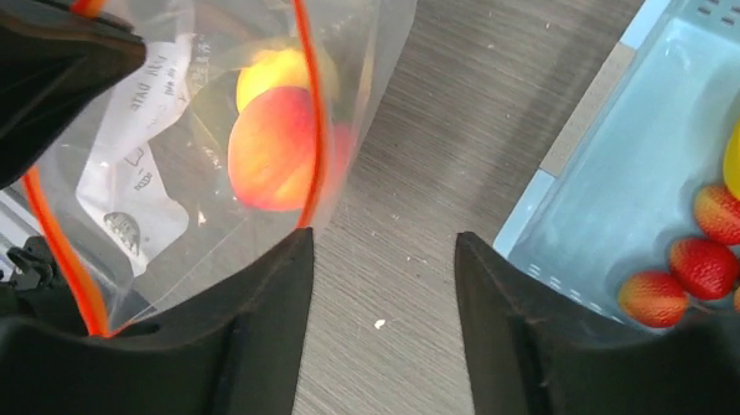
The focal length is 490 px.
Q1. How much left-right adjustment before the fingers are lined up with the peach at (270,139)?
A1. 68 millimetres left

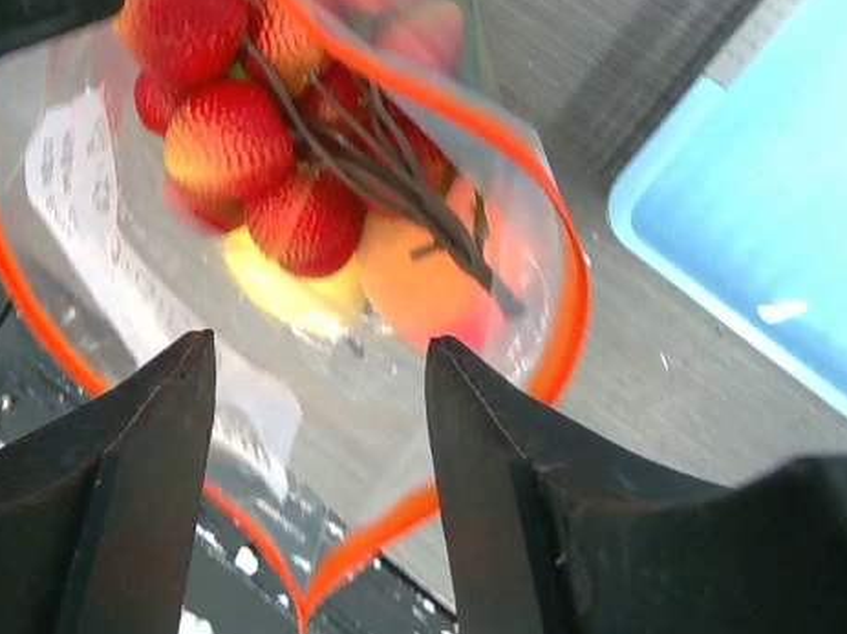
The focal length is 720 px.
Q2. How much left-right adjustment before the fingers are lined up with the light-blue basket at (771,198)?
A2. 206 millimetres right

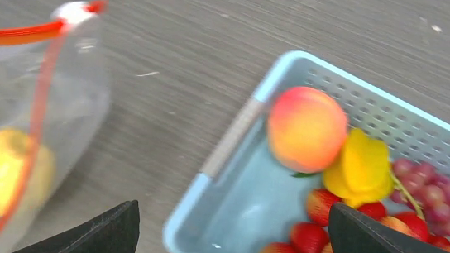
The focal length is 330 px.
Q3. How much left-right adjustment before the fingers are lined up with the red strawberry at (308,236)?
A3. 67 millimetres right

